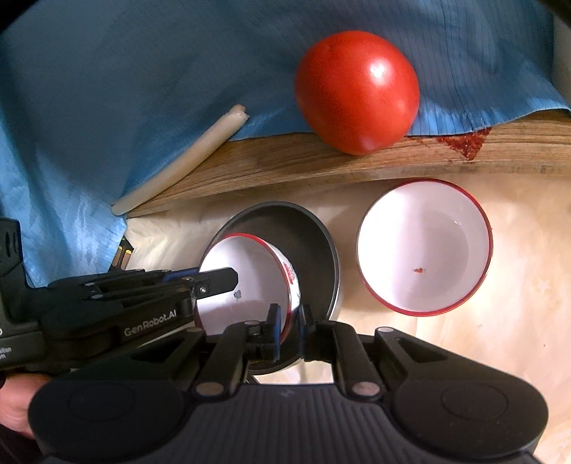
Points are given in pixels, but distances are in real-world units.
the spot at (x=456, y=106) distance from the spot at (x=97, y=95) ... 30cm.
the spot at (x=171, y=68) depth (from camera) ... 18cm.
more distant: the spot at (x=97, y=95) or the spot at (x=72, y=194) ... The spot at (x=72, y=194).
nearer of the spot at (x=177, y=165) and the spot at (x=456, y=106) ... The spot at (x=456, y=106).
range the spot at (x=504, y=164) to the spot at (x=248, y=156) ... 19cm.
